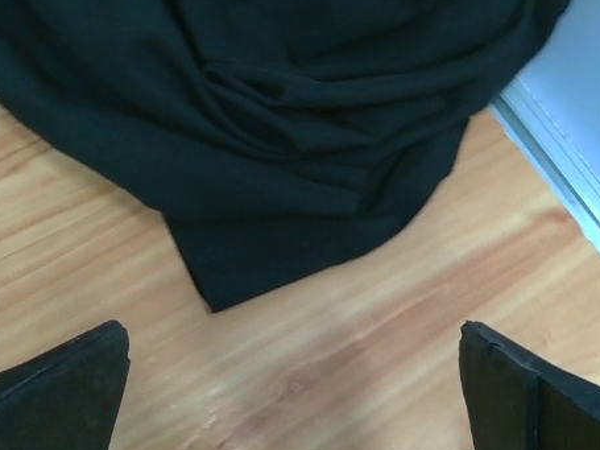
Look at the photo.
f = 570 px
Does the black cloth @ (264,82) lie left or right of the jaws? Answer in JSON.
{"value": "left"}
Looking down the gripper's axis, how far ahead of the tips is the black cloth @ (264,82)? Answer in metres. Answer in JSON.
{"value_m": 0.087}
